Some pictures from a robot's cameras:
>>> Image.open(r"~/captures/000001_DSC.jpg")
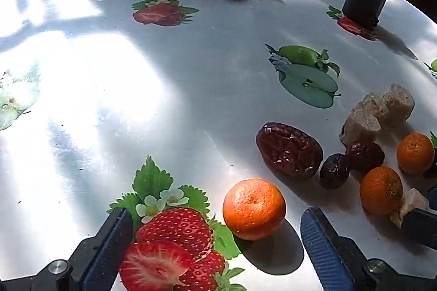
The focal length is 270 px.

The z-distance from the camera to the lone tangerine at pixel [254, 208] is 130 mm.
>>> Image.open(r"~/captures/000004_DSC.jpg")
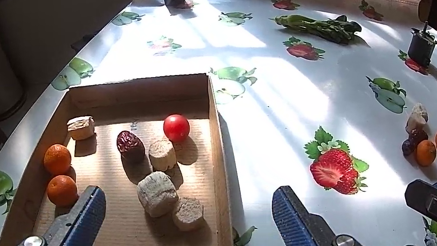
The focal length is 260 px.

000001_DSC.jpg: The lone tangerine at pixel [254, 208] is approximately 32 mm in width.
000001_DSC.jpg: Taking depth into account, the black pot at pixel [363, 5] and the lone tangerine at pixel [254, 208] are 350 mm apart.
